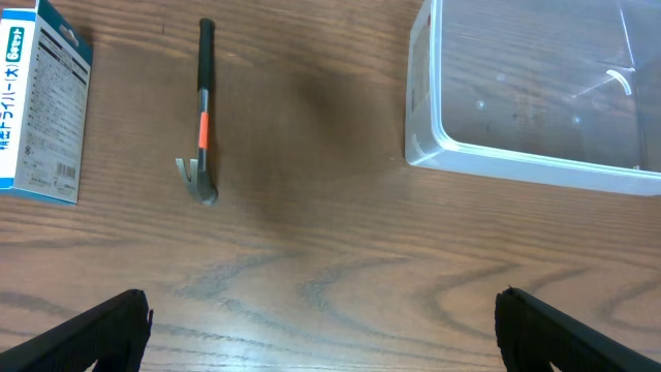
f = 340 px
Operator: How far into the scene is pixel (352, 242), counting from the camera? [centimetres]
Robot: 32.2
Operator: what is distance of pixel (5, 144) to the camera
[centimetres]
Robot: 22.3
Operator: 73 centimetres — is pixel (208, 152) closer than that to the camera? Return a boolean.
Robot: True
Operator: Looking at this photo, what's the depth of pixel (22, 184)? [centimetres]
Robot: 22.6
Operator: dist pixel (617, 338) to pixel (222, 26)? [centimetres]
Robot: 52.1
